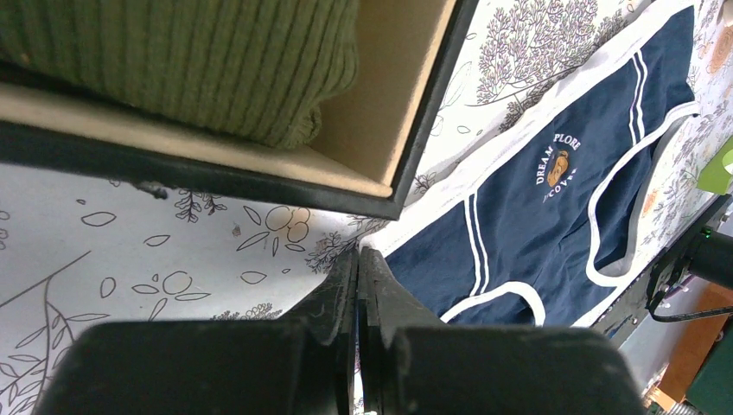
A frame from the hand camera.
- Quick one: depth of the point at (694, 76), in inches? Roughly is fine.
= 12
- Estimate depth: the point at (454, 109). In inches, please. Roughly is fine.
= 6
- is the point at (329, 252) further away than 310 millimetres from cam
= No
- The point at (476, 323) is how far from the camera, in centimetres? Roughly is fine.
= 23
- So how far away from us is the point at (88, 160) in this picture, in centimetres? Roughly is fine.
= 5
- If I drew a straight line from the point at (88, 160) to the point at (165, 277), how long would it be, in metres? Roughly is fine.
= 0.07
